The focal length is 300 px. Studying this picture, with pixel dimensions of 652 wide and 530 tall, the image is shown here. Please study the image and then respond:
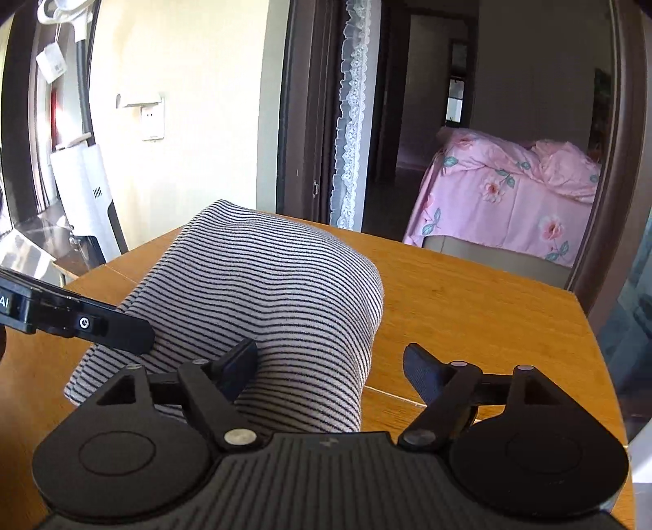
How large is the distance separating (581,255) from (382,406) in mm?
705

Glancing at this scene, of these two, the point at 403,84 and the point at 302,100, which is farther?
the point at 403,84

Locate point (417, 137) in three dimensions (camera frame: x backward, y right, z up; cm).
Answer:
(-367.9, 117.1, 187.0)

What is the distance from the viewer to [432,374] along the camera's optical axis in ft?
0.341

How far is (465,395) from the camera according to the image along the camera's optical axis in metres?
0.076

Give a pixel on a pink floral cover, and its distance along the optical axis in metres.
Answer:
[509, 200], 1.010 metres

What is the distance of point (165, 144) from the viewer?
64.9cm

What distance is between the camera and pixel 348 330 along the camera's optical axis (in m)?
0.148

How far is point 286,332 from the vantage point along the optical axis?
0.447 feet

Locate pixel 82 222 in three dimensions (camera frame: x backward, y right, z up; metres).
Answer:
(-0.569, -0.628, 0.136)

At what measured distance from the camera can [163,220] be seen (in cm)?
77.2

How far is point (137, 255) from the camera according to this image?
1.121 ft

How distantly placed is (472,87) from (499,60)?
1.526 feet

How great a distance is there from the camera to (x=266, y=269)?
16.6 cm

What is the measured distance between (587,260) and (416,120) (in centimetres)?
371.5

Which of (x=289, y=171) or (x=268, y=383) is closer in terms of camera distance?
(x=268, y=383)

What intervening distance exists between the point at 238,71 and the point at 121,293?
1.647ft

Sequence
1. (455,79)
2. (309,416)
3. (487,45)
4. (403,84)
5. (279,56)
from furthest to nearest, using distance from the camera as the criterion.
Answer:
(455,79), (403,84), (487,45), (279,56), (309,416)
